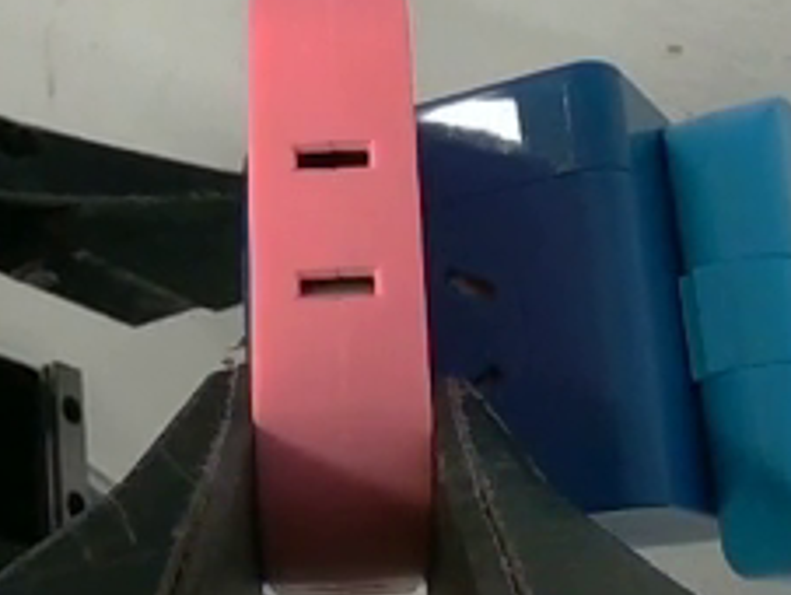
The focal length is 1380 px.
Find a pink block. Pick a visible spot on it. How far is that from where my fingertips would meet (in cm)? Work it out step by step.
Where the fingertips would meet: pixel (347, 411), depth ≈ 14.9 cm
Pink block: pixel (334, 229), depth ≈ 13.2 cm
Ahead = object depth - fingertip depth = 13.2 - 14.9 = -1.7 cm
Right of the fingertips ≈ -0.1 cm
Down from the fingertips ≈ -1.9 cm
Straight-line distance = √(ahead² + right² + down²) = √((-1.7)² + (-0.1)² + (-1.9)²) = 2.6 cm
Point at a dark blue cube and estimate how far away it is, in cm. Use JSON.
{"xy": [561, 295], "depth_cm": 17.1}
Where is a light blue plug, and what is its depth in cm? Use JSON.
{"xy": [789, 348], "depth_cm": 16.9}
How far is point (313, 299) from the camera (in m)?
0.130
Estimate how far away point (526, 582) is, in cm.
9.1
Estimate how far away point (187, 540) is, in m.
0.099
